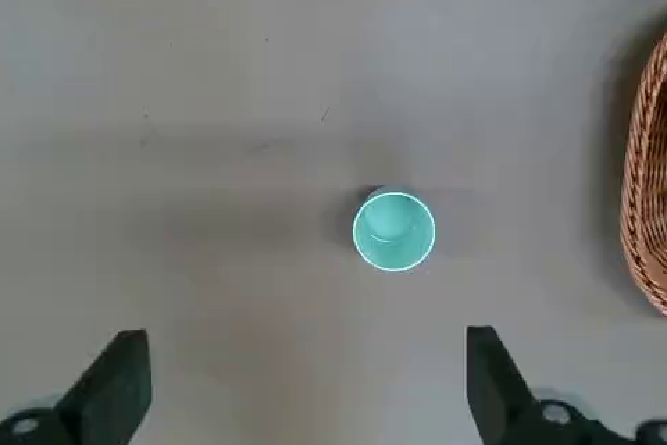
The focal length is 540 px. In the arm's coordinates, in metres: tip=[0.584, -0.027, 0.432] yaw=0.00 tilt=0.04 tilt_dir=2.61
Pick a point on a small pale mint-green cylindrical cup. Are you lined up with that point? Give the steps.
Small pale mint-green cylindrical cup: at (393, 227)
Spot straight below the gripper: (350, 155)
Error right in the picture ≈ 0.045 m
Error up in the picture ≈ -0.074 m
Picture right, in the arm's axes = (cos(yaw), sin(yaw)) = (cos(0.00), sin(0.00)) = (1.000, 0.000)
Picture up, in the arm's axes = (-sin(yaw), cos(yaw)) = (0.000, 1.000)
Move = error right · picture right + error up · picture up = 0.045 · (1.000, 0.000) + (-0.074) · (0.000, 1.000) = (0.045, -0.074) m
New position = tip + move = (0.584, -0.027) + (0.045, -0.074) = (0.629, -0.101) m
Length of the move = √(0.045² + (-0.074)²) = 0.087 m
Lined up (within 0.02 m)? 0.087 ≥ 0.02, so no
